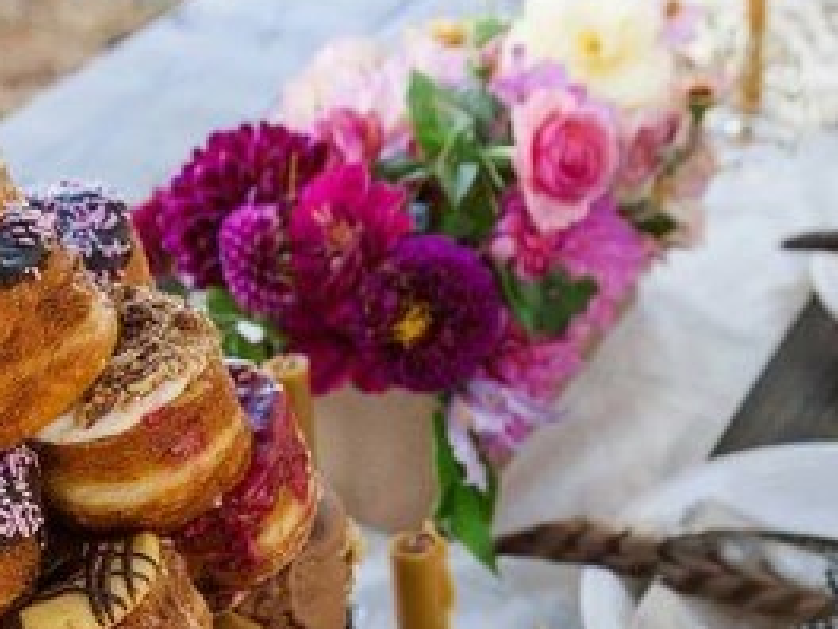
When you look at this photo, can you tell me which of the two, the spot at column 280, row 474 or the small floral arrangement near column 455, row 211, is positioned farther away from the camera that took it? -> That's the small floral arrangement near column 455, row 211.
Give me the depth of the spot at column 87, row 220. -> It's about 92.3 cm away.
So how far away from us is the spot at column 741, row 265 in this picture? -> Depth: 147.3 cm.
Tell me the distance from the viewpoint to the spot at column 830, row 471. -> It's roughly 119.3 cm from the lens.
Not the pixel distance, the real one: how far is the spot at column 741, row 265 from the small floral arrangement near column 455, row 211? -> About 36.3 cm apart.
